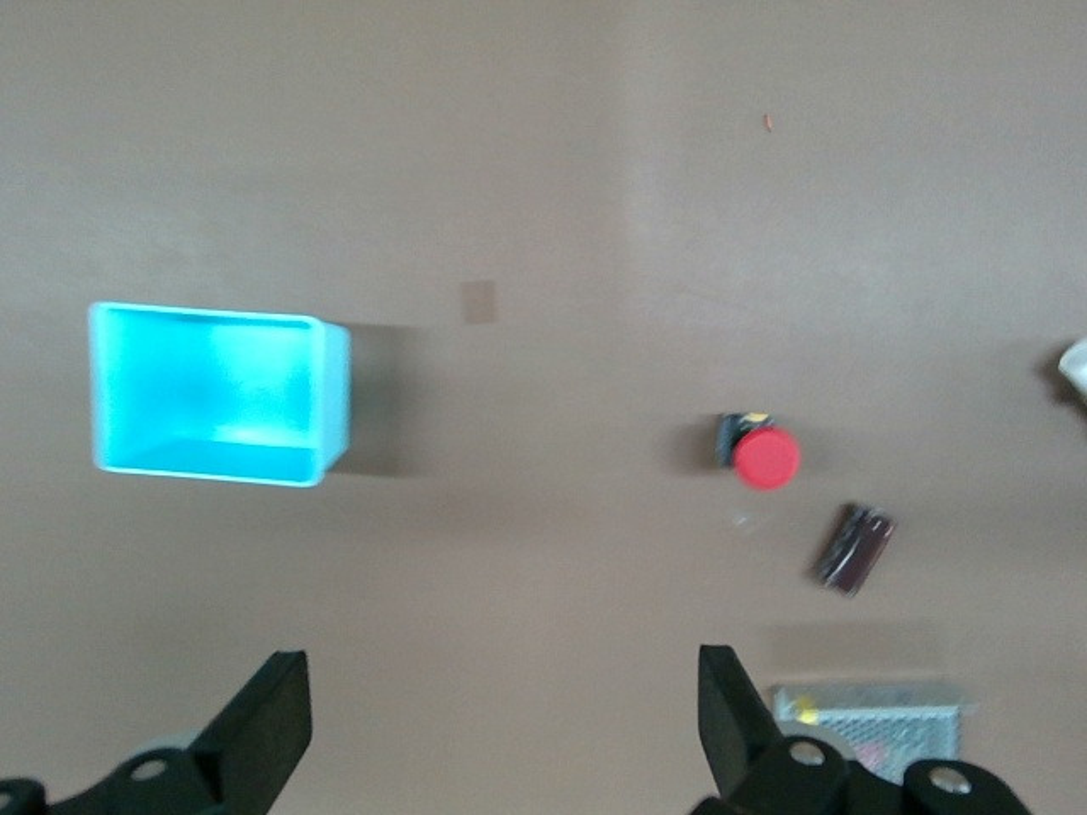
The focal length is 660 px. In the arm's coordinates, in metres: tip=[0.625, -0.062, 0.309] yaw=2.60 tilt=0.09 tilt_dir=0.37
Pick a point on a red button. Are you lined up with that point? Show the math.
Red button: pixel (768, 454)
Spot straight below the gripper: (558, 432)
Error right in the picture: about 0.130 m
Error up in the picture: about -0.001 m
Picture right, in the arm's axes = (cos(yaw), sin(yaw)) = (cos(2.60), sin(2.60)) = (-0.857, 0.516)
Picture up, in the arm's axes = (-sin(yaw), cos(yaw)) = (-0.516, -0.857)
Move = error right * picture right + error up * picture up = 0.130 * (-0.857, 0.516) + (-0.001) * (-0.516, -0.857) = (-0.111, 0.068) m
New position = tip + move = (0.625, -0.062) + (-0.111, 0.068) = (0.514, 0.006) m
Distance to move = sqrt((-0.111)^2 + 0.068^2) = 0.130 m
Lined up (within 0.02 m)? 0.130 >= 0.02, so no
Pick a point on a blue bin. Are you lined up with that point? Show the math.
Blue bin: pixel (201, 394)
Spot straight below the gripper: (558, 432)
Error right in the picture: about -0.262 m
Error up in the picture: about 0.032 m
Picture right, in the arm's axes = (cos(yaw), sin(yaw)) = (cos(2.60), sin(2.60)) = (-0.857, 0.516)
Picture up, in the arm's axes = (-sin(yaw), cos(yaw)) = (-0.516, -0.857)
Move = error right * picture right + error up * picture up = -0.262 * (-0.857, 0.516) + 0.032 * (-0.516, -0.857) = (0.208, -0.163) m
New position = tip + move = (0.625, -0.062) + (0.208, -0.163) = (0.833, -0.225) m
Distance to move = sqrt(0.208^2 + (-0.163)^2) = 0.264 m
Lined up (within 0.02 m)? 0.264 >= 0.02, so no
